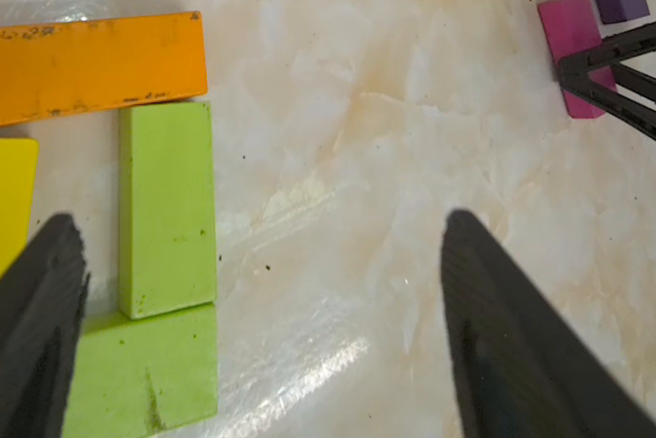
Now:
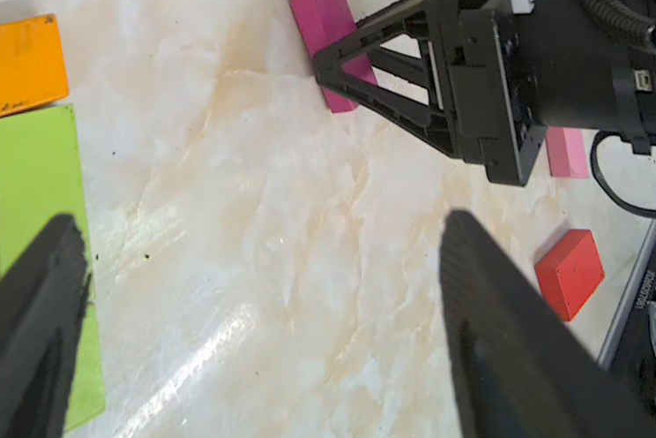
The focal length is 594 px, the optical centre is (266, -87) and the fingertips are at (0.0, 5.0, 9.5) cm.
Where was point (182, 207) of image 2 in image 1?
[307, 224]
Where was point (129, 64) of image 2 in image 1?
[265, 70]
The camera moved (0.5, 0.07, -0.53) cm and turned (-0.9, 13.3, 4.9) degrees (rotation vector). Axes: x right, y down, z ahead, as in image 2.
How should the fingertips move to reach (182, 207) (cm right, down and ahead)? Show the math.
Same point in image 1: (307, 224)
Lens distortion: small, but non-square pixels can throw off triangulation
Depth by eye ≈ 24.1 cm
Right of the camera ≈ -3.4 cm
Down from the camera ≈ 11.2 cm
From the fingertips = (right, down, depth) - fingertips = (-3.4, 11.2, 24.1) - (0.0, 5.0, 9.5) = (-3.4, 6.2, 14.6) cm
Is that point where the fingertips would close? no
